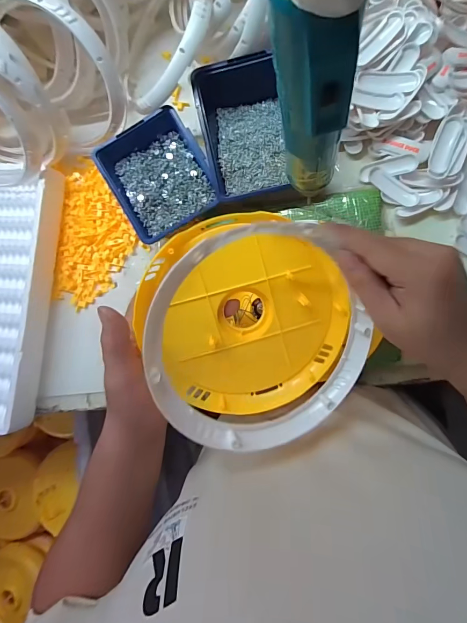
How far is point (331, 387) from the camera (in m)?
0.256
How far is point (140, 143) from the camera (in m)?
0.411
